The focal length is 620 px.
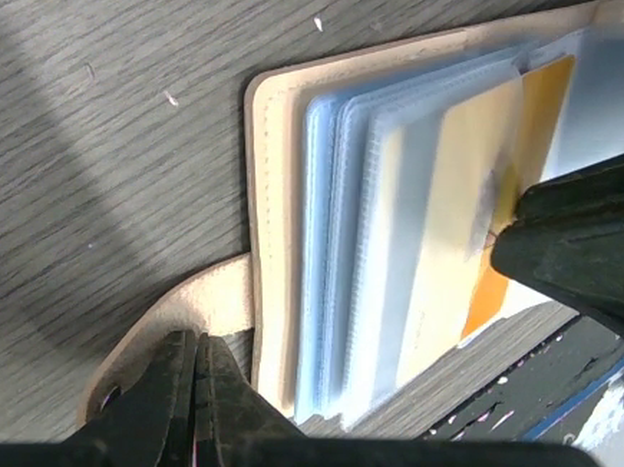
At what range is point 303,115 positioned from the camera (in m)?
0.134

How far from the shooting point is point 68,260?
118 mm

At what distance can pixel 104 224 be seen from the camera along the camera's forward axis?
0.392ft

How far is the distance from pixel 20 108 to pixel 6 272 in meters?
0.032

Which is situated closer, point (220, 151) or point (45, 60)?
point (45, 60)

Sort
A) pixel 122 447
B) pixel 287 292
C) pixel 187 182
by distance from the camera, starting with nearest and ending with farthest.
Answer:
pixel 122 447 < pixel 187 182 < pixel 287 292

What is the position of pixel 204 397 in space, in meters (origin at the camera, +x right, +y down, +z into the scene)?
(-0.017, 0.027, 0.098)

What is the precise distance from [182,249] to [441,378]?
13.4 centimetres

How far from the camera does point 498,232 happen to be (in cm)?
18.8

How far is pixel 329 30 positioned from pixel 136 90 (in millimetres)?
43

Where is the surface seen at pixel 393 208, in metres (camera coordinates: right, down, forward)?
(0.019, -0.006, 0.155)

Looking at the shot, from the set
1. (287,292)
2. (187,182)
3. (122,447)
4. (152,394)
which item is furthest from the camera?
(287,292)

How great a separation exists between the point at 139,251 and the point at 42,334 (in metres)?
0.027

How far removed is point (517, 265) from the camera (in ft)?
0.562

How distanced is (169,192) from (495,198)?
94 millimetres

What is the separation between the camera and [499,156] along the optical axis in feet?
0.560

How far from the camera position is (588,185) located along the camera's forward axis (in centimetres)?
17.5

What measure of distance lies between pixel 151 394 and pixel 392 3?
0.096 meters

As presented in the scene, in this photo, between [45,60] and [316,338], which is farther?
[316,338]

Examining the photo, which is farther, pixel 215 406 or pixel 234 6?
pixel 234 6

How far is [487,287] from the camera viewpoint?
199mm

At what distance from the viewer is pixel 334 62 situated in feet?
0.438

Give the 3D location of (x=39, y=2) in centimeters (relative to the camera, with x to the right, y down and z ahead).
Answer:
(-4.3, -3.7, 9.4)
